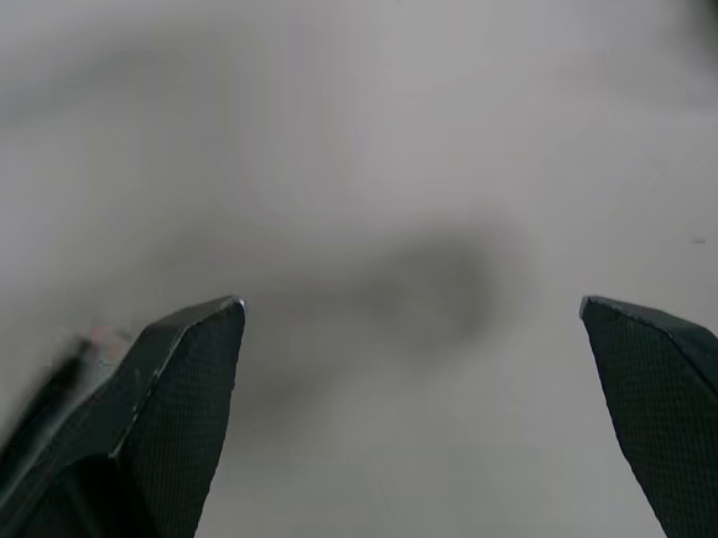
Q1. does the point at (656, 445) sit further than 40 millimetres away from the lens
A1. Yes

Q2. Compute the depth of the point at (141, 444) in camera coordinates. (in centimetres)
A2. 6.0 centimetres

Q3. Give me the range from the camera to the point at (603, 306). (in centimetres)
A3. 9.4 centimetres

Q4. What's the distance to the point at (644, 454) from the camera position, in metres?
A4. 0.078 metres

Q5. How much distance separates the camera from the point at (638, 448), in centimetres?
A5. 8.0 centimetres

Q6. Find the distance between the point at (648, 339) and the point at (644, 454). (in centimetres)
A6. 1.9 centimetres

